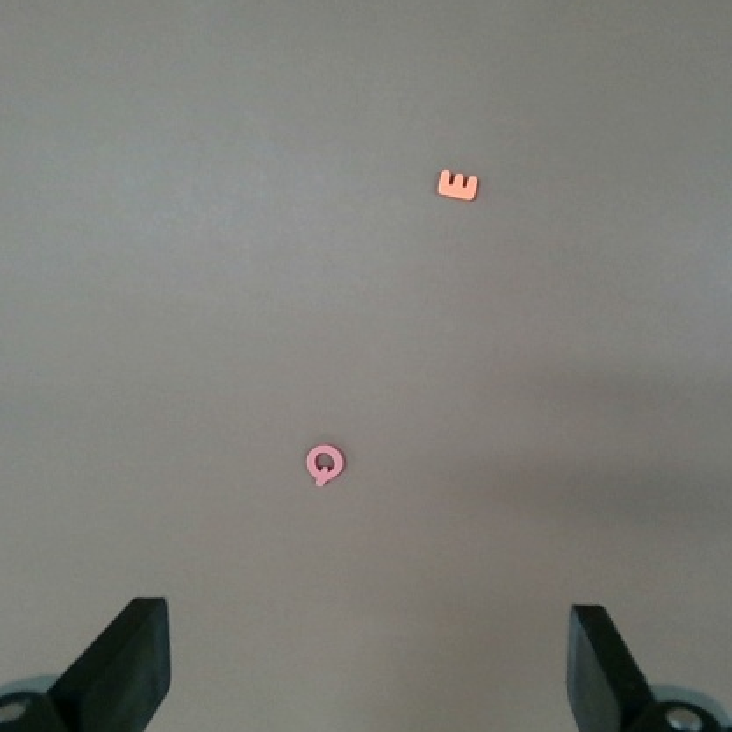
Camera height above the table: 0.603 meters
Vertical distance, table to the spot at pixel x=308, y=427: 0.000 meters
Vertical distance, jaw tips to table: 0.449 meters
